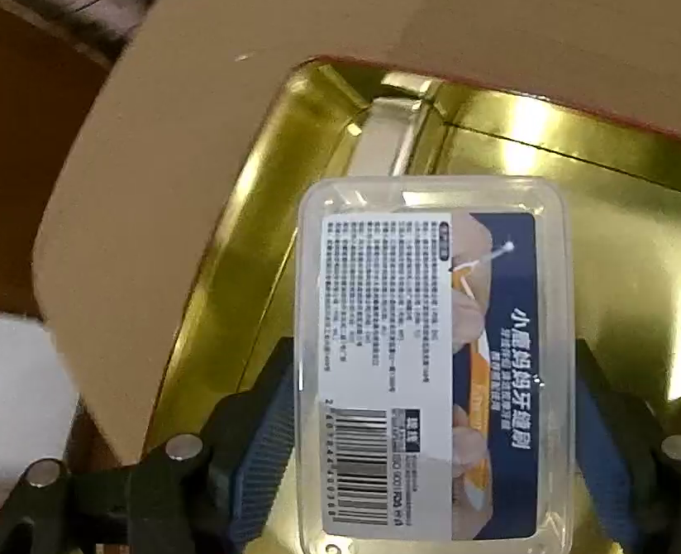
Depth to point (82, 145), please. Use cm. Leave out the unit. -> 26.4
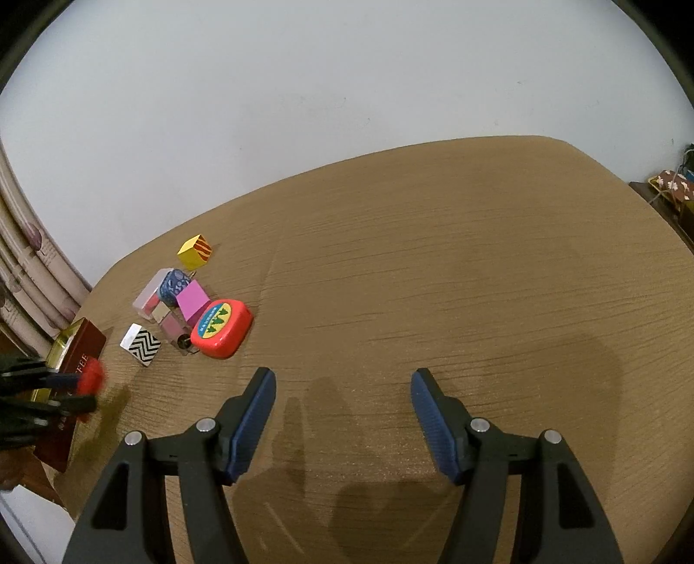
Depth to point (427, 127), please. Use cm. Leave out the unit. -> 38.0
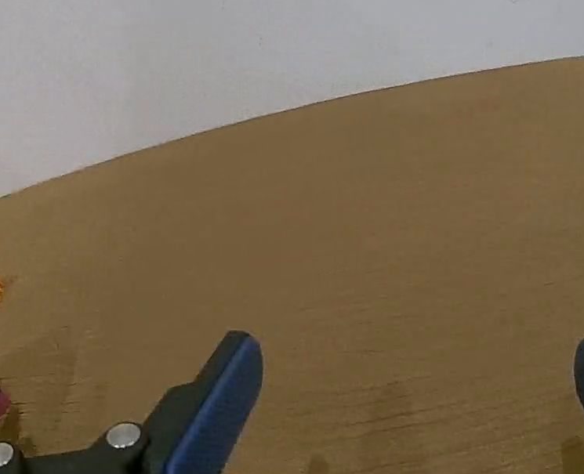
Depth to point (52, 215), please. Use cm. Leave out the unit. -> 42.5
